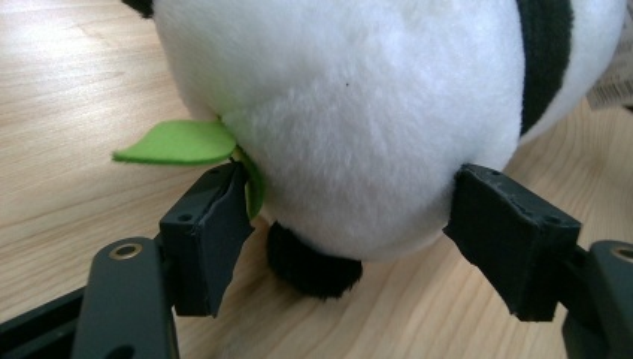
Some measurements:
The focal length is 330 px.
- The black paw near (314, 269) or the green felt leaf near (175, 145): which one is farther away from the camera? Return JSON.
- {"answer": "black paw"}
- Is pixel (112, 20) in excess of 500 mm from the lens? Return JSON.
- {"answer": false}
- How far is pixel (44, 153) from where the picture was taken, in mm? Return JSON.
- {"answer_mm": 130}
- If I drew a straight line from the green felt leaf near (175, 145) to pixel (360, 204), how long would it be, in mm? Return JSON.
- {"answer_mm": 55}
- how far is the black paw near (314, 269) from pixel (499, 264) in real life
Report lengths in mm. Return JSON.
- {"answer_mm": 67}
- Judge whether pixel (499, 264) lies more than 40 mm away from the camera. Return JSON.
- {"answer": true}
